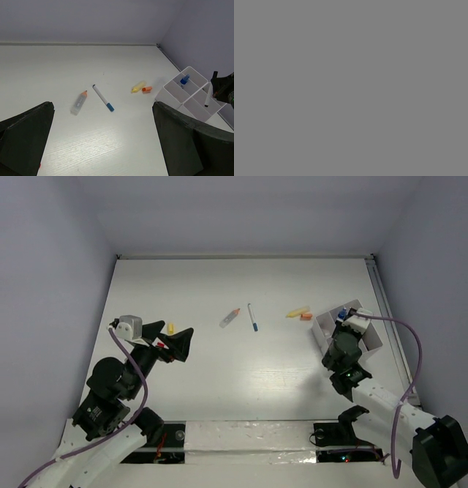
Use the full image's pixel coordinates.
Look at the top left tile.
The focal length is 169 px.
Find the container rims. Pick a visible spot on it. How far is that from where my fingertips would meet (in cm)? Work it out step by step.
Where the fingertips would meet: at (102, 104), depth ≈ 14.9 cm
Container rims: at (172, 90), depth ≈ 65.6 cm
Ahead = object depth − fingertip depth = 65.6 − 14.9 = 50.7 cm
Right of the fingertips ≈ 25.4 cm
Down from the fingertips ≈ 0.0 cm
Straight-line distance = √(ahead² + right² + down²) = √(50.7² + 25.4² + 0.0²) = 56.7 cm
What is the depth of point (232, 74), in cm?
43.0
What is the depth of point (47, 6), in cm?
62.2
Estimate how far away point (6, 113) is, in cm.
44.7
